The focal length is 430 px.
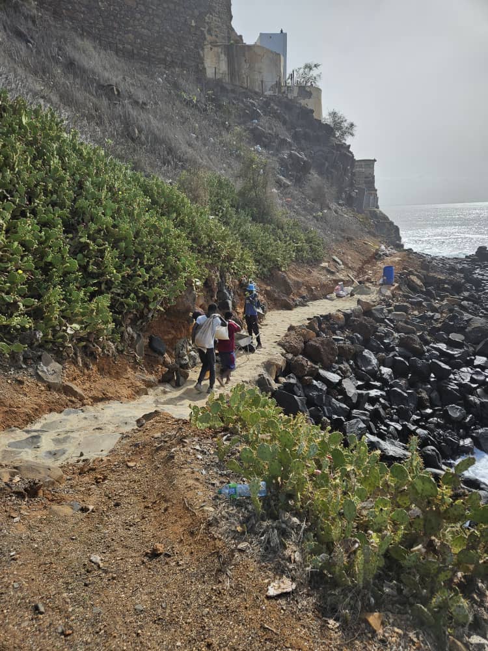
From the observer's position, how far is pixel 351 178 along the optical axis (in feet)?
118

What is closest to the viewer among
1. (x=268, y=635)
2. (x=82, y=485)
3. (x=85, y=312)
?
(x=268, y=635)

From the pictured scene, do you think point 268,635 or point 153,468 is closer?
point 268,635

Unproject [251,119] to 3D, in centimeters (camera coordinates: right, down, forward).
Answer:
(48, -1331, 2750)

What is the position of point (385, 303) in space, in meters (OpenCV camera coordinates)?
(5.01, -0.79, 15.05)

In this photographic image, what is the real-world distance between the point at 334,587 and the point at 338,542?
9.2 inches

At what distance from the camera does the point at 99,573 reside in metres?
2.40

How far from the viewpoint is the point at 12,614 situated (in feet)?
6.75

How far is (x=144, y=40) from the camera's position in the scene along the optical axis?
2278 centimetres

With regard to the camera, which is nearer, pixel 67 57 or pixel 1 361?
pixel 1 361

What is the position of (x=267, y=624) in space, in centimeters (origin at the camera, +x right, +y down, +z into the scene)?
(12, 151, 215)

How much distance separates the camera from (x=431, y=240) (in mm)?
57406

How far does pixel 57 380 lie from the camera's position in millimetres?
5141

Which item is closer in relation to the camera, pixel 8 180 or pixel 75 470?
pixel 75 470

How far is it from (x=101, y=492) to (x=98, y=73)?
1919cm

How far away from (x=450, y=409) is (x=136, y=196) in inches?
301

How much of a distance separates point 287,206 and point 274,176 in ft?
9.33

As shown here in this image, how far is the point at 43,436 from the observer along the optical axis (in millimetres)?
4301

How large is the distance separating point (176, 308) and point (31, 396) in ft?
11.1

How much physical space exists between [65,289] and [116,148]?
9173 millimetres

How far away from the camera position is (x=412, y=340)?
1108 cm

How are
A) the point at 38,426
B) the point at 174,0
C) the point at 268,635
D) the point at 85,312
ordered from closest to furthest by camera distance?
1. the point at 268,635
2. the point at 38,426
3. the point at 85,312
4. the point at 174,0

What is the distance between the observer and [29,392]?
189 inches
